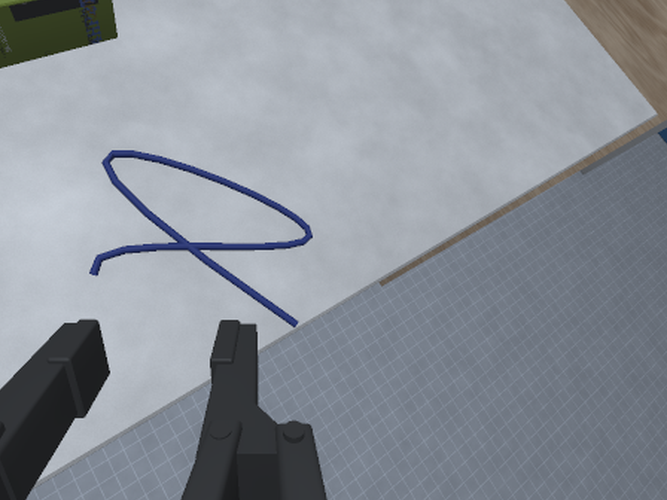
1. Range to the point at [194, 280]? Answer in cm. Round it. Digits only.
24
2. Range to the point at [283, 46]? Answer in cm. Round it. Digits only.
33
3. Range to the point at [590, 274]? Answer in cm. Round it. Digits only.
159
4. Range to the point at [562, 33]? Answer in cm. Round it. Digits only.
47
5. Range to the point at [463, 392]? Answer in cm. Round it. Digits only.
125
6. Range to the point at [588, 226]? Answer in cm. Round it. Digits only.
167
